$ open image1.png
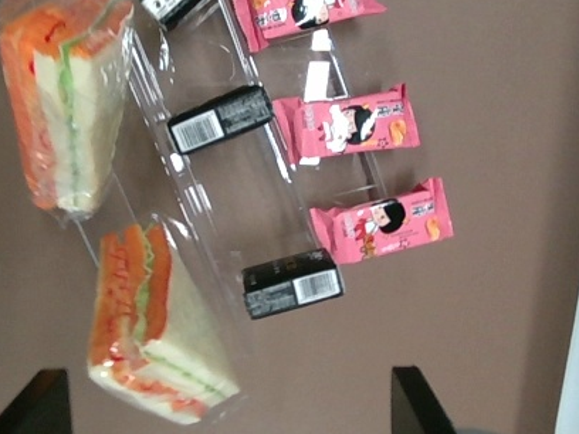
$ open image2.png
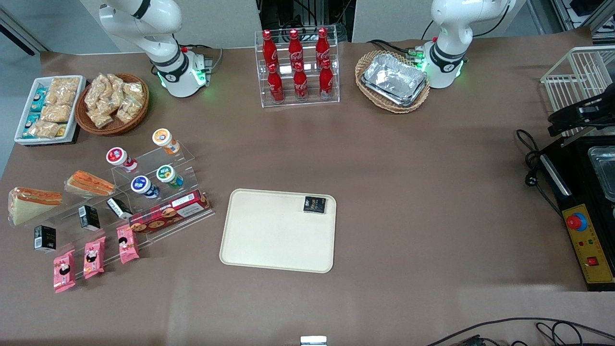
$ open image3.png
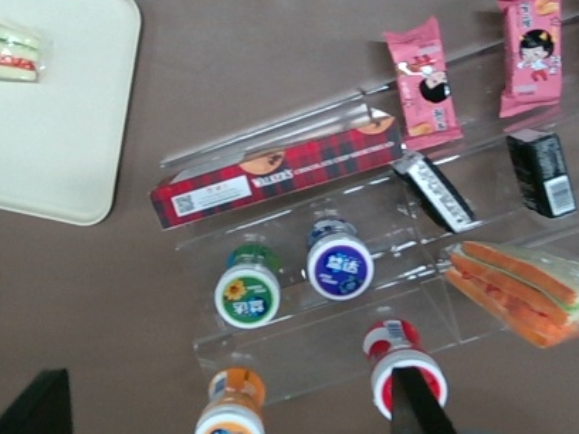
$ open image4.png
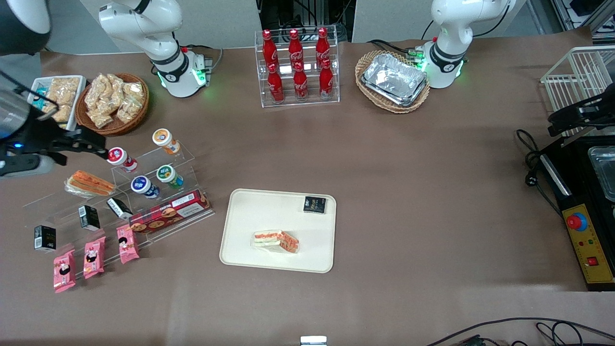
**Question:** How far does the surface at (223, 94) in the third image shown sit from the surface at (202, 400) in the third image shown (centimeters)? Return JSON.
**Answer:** {"result_cm": 37.1}

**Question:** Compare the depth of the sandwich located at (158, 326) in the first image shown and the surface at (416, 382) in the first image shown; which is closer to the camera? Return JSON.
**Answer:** {"result": "surface at (416, 382) in the first image shown"}

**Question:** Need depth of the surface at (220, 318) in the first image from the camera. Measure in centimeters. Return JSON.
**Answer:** {"result_cm": 55.7}

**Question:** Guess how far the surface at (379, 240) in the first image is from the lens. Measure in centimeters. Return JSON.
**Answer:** {"result_cm": 49.2}

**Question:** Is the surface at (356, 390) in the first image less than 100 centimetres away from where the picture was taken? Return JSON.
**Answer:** {"result": true}

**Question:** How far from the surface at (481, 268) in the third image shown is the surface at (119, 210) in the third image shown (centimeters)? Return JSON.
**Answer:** {"result_cm": 39.6}

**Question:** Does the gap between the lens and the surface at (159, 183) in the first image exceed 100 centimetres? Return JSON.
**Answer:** {"result": false}

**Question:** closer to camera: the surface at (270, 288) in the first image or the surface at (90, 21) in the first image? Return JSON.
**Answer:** {"result": "surface at (90, 21) in the first image"}

